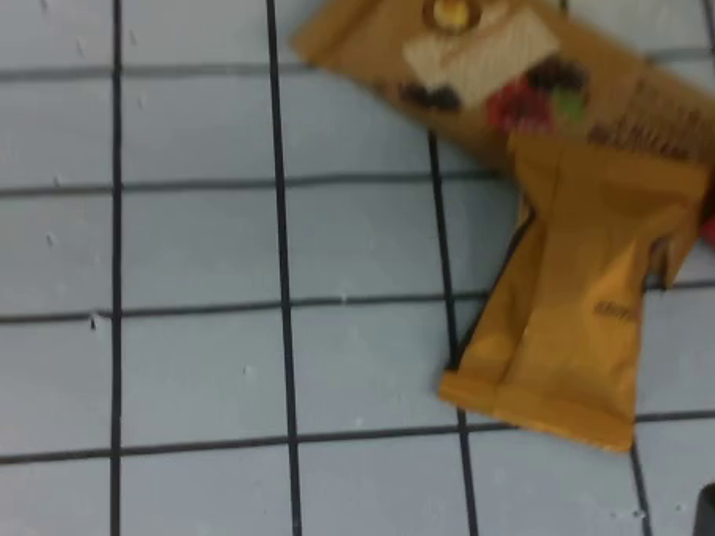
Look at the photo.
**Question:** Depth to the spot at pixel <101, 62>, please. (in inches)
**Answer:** 12.2 in

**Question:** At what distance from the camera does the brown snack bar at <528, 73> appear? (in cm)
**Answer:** 30.0 cm

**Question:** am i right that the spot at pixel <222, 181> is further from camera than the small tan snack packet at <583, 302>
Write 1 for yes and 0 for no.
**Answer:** 1

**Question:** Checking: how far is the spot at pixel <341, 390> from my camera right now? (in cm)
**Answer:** 27.4 cm

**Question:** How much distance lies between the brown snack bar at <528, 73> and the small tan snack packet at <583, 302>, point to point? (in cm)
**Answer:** 8.3 cm

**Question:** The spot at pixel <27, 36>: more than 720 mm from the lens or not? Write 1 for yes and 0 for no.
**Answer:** 0

